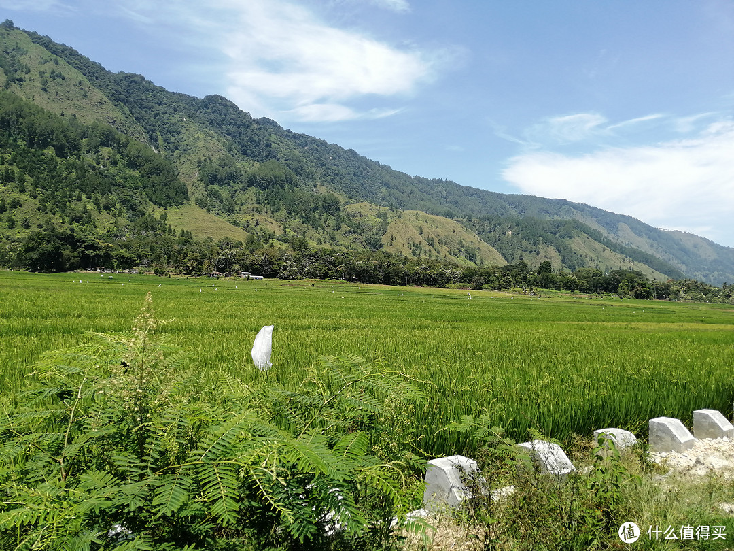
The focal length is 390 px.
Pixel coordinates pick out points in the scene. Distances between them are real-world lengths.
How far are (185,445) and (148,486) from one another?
0.31 m

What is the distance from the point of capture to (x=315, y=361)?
25.0ft

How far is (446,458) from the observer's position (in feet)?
11.9

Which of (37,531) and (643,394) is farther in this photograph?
(643,394)

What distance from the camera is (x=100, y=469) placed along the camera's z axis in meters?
1.81

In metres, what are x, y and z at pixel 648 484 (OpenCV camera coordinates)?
(2.65, 1.97, 3.64)

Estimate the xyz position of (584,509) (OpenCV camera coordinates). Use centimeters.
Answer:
(164, 175, 290)

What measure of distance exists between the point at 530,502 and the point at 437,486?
800 mm

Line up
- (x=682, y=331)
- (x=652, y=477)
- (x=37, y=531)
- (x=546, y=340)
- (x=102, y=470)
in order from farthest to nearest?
(x=682, y=331) > (x=546, y=340) > (x=652, y=477) > (x=102, y=470) > (x=37, y=531)

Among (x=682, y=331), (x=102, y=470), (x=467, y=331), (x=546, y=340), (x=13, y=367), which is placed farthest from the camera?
(x=682, y=331)

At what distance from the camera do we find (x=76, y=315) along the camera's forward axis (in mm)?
16672

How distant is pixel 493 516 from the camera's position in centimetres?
302

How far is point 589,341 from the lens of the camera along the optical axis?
13.7 m

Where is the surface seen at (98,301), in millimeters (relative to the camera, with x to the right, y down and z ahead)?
(-16503, 1569, 23719)

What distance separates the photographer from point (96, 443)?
5.95ft

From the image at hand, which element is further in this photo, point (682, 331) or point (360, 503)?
point (682, 331)

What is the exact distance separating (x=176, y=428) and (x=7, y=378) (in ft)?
19.4

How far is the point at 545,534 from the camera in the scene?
107 inches

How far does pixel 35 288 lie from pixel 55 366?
43.8m

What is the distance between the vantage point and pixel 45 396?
6.44 feet

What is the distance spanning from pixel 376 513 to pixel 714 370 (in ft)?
32.6

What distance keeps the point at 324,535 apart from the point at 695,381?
857 cm

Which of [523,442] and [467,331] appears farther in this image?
[467,331]
